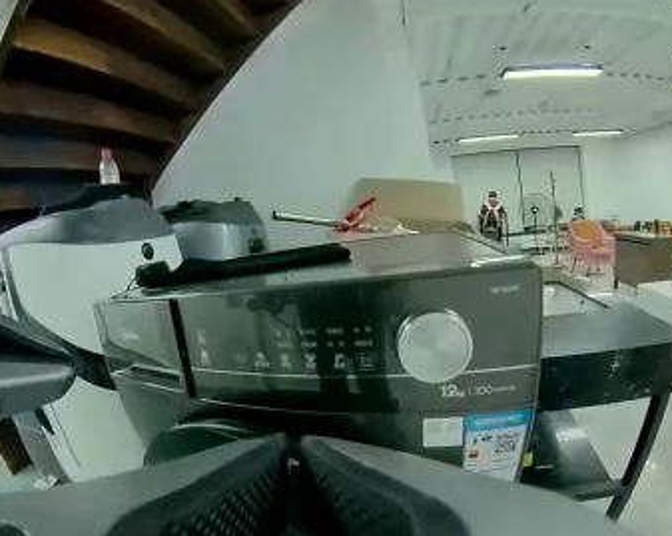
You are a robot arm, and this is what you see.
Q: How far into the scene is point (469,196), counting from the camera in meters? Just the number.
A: 5.83
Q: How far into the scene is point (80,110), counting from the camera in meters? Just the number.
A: 1.09
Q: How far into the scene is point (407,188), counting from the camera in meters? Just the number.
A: 1.70
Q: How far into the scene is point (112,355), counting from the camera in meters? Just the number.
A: 0.39
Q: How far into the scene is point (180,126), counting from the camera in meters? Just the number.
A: 1.79
